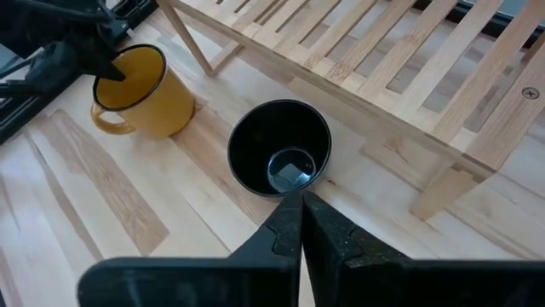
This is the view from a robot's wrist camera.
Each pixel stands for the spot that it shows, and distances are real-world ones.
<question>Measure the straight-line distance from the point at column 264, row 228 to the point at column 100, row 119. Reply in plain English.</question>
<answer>Around 424 mm, point to point.</answer>
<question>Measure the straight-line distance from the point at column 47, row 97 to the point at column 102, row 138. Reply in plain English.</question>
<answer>Around 186 mm, point to point.</answer>
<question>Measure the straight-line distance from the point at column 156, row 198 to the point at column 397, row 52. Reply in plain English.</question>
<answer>Around 357 mm, point to point.</answer>
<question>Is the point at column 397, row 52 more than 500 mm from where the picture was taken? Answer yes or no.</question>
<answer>No</answer>
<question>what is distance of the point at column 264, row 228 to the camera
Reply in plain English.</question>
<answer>Depth: 73 mm.</answer>
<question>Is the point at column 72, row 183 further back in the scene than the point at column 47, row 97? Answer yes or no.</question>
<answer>No</answer>
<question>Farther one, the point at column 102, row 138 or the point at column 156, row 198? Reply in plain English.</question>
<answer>The point at column 102, row 138, by depth.</answer>
